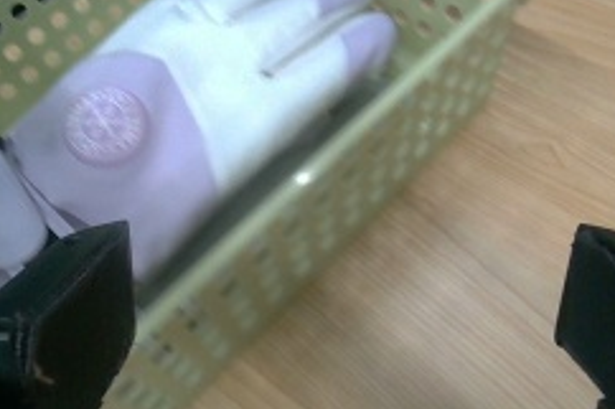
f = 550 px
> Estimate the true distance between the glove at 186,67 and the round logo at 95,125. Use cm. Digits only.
4.0
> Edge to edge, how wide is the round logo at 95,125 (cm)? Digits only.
2.9
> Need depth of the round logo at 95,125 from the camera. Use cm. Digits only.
19.9
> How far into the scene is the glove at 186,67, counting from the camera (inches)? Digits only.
8.2
